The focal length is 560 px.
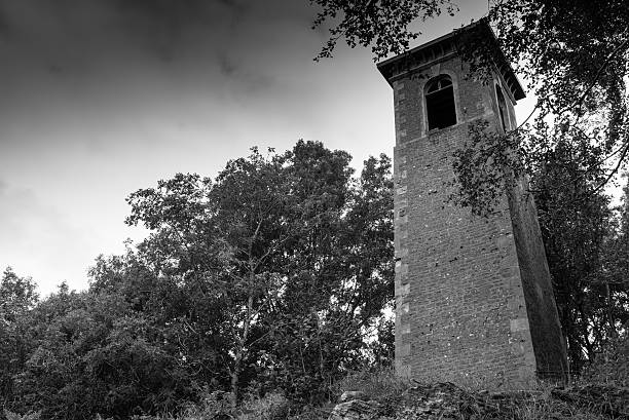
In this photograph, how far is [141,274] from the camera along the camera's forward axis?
20.7 meters

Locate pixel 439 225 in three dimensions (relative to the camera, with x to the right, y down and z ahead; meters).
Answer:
(3.35, 0.41, 14.95)

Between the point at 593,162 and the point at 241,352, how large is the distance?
12776mm

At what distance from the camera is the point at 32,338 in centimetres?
2125

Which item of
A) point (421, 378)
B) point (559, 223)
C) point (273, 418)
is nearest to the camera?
point (273, 418)

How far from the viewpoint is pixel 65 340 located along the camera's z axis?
782 inches

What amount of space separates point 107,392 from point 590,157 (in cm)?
1664

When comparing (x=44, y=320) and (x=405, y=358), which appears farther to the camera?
(x=44, y=320)

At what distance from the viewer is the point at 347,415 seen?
8336 millimetres

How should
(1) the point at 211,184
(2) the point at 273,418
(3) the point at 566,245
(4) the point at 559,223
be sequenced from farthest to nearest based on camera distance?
(1) the point at 211,184, (3) the point at 566,245, (4) the point at 559,223, (2) the point at 273,418

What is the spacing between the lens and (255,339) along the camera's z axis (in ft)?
69.4

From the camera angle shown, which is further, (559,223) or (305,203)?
(305,203)

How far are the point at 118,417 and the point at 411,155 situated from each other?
13.3m

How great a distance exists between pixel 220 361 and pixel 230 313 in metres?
1.74

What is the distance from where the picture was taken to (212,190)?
22.3m

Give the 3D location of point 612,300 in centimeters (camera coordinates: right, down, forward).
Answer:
(1193, 363, 2234)

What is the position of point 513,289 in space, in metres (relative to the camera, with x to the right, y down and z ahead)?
(4.60, 1.83, 12.90)

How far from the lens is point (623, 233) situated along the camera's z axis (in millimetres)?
19266

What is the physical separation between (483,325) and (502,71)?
1073 centimetres

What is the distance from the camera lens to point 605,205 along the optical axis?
57.0ft

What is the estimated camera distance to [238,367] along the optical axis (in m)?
18.8

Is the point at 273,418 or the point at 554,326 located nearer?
the point at 273,418

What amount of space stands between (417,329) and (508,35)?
728cm
